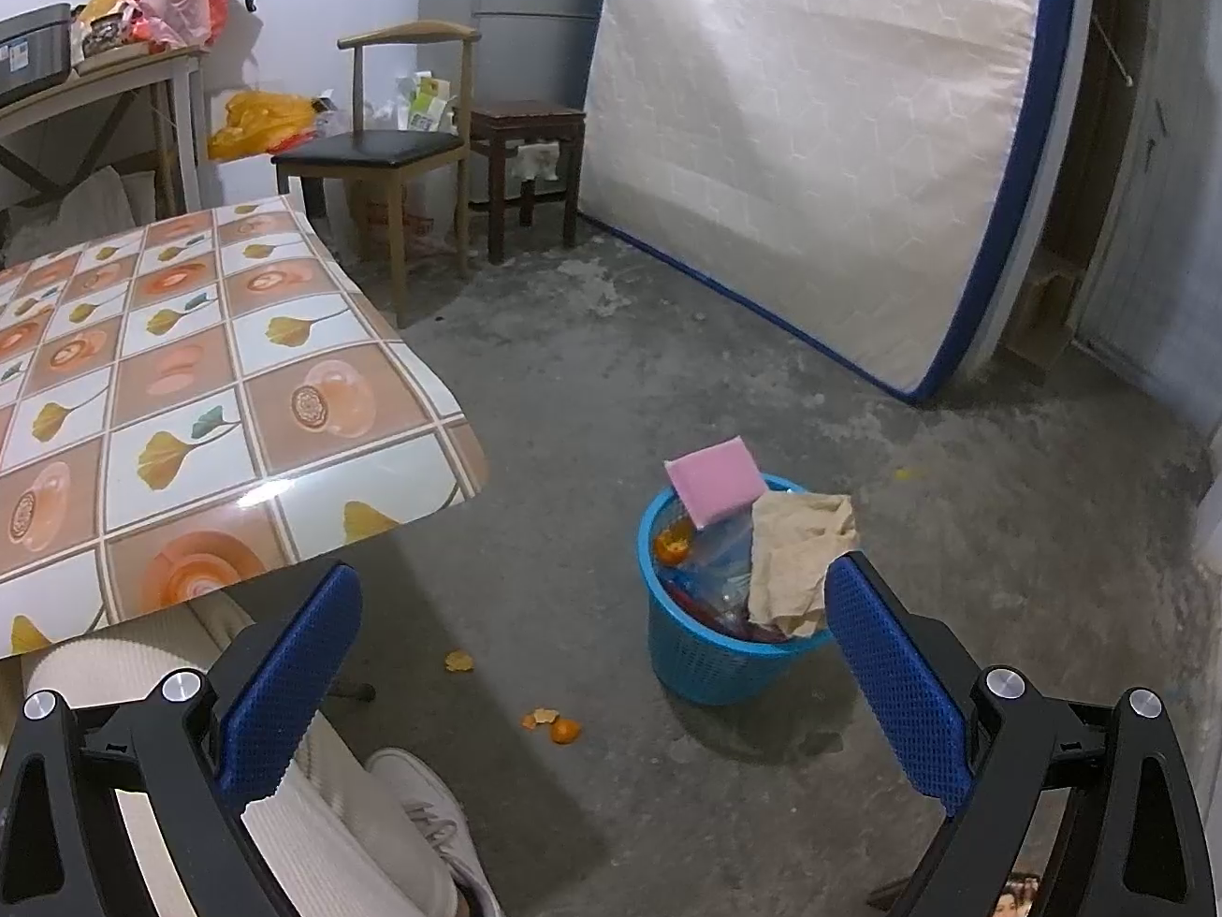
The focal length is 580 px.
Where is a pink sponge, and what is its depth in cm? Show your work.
Location: (718, 482)
Endpoints: (702, 449), (733, 512)
Size in pixels = sqrt((733 - 702)**2 + (512 - 449)**2) = 70 px
Real size ~ 7.7 cm
Distance = focal length * real size / size in pixels = 580 * 7.7 / 70 = 63.8 cm
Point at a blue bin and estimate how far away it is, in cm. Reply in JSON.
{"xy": [707, 667], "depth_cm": 55.3}
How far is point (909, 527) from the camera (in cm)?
89.4
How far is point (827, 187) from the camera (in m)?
1.232
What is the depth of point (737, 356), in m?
1.342
